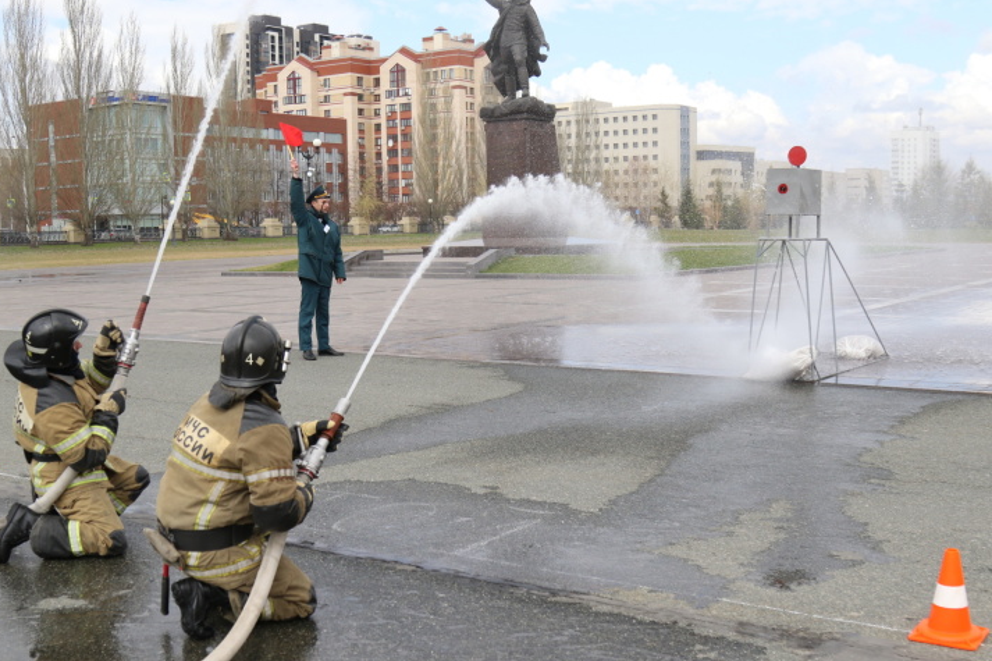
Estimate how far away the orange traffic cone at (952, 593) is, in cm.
393.0
